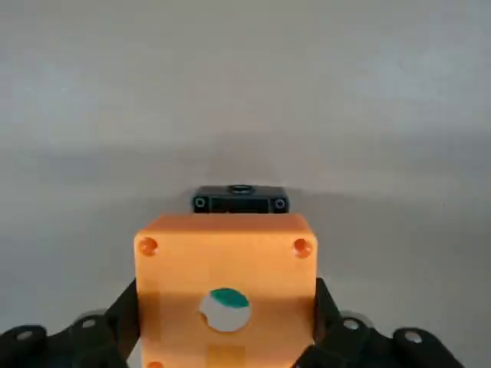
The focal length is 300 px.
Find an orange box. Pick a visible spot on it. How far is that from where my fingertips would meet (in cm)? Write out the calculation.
Where the fingertips would meet: at (231, 284), depth: about 15.6 cm
Orange box: at (261, 256), depth: about 12.2 cm
Forward = object depth - fingertip depth = 12.2 - 15.6 = -3.4 cm
Right of the fingertips: about 1.4 cm
Down from the fingertips: about -2.3 cm
Straight-line distance = sqrt(forward^2 + right^2 + down^2) = sqrt((-3.4)^2 + 1.4^2 + (-2.3)^2) = 4.3 cm
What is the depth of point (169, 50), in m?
0.22
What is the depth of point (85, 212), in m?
0.25
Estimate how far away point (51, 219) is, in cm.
25.4
